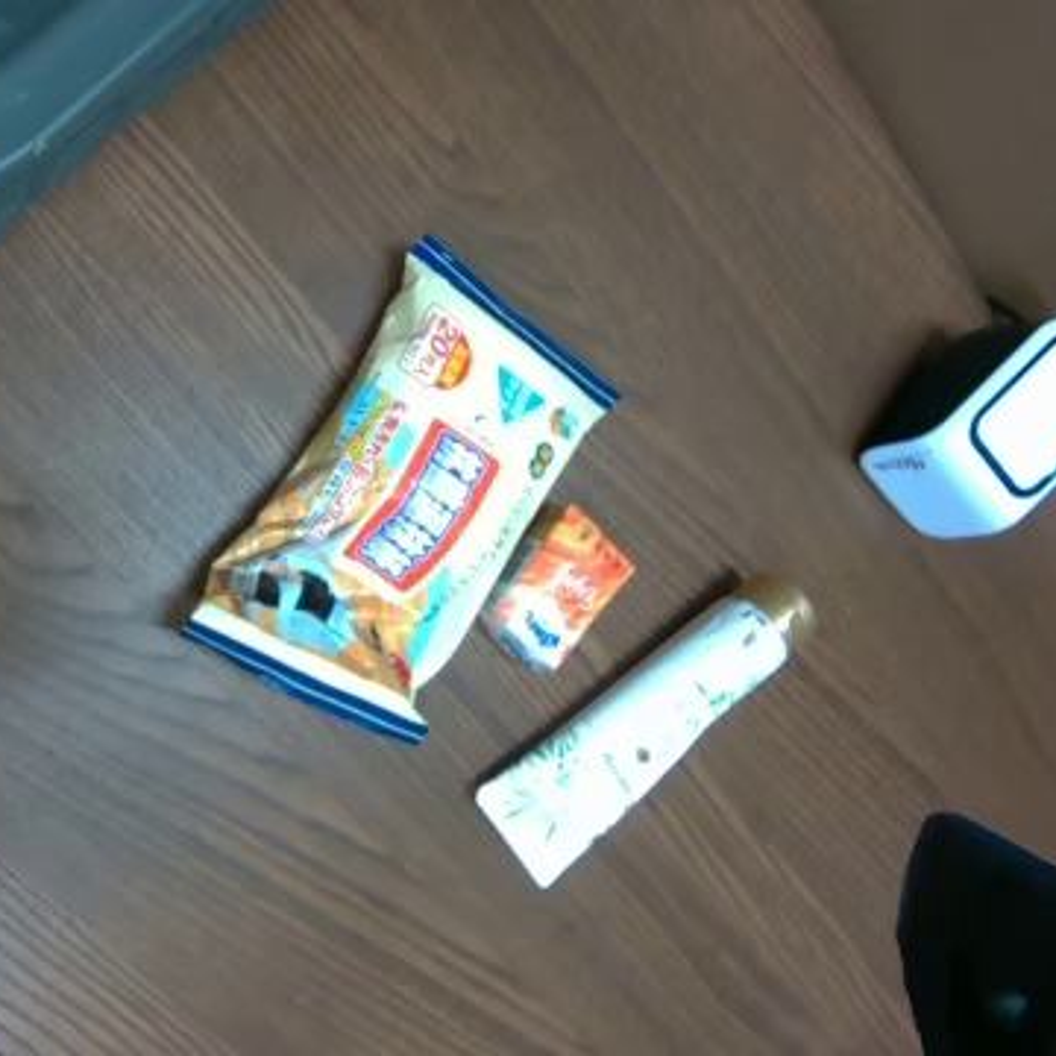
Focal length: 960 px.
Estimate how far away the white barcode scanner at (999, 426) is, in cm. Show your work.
Physical size ~ 10.2 cm
Edge pixels: (936, 359), (1054, 485)
Size in the image = sqrt((1054 - 936)**2 + (485 - 359)**2) = 173 px
Distance from the camera = focal length * physical size / size in the image = 960 * 10.2 / 173 = 56.6 cm
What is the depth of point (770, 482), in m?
0.579
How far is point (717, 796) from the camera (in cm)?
57.1
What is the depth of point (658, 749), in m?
0.517
